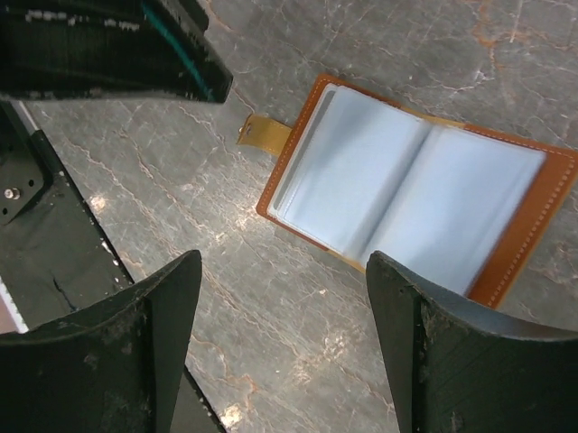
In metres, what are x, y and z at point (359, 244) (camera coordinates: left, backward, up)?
(-0.045, -0.218, -0.016)

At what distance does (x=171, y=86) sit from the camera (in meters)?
0.128

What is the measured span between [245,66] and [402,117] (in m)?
0.118

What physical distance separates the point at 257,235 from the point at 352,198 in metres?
0.074

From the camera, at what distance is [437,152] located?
0.199 meters

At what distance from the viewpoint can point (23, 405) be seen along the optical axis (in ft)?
0.175

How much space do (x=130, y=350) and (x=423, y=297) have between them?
7.4cm

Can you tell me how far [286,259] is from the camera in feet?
0.804

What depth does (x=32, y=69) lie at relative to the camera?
106 millimetres

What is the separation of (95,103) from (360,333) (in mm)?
277

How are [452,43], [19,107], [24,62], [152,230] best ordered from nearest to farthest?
[24,62] → [452,43] → [152,230] → [19,107]

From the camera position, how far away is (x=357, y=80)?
0.229 metres

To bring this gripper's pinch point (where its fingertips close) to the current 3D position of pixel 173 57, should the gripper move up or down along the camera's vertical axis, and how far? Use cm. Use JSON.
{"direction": "up", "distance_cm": 7.3}

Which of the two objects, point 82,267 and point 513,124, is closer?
point 513,124

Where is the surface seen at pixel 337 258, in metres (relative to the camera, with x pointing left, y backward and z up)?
(-0.033, -0.235, -0.027)

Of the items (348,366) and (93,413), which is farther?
(348,366)

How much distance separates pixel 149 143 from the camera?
277 millimetres

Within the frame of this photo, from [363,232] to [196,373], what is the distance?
0.168 meters

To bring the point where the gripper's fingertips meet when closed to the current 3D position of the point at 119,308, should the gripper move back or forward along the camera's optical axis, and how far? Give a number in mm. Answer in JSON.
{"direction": "back", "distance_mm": 62}

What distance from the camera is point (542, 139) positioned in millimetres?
199

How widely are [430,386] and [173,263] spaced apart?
0.089m

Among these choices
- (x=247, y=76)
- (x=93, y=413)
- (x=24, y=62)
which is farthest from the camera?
(x=247, y=76)

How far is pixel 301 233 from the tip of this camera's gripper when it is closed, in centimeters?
8.3

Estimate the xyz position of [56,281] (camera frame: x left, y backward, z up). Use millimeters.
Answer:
(200, -303, -55)

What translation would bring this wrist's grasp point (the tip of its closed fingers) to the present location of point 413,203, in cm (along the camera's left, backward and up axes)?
(-7.4, -5.3, 2.6)

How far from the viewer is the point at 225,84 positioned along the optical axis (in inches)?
5.38

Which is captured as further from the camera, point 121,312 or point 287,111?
point 287,111
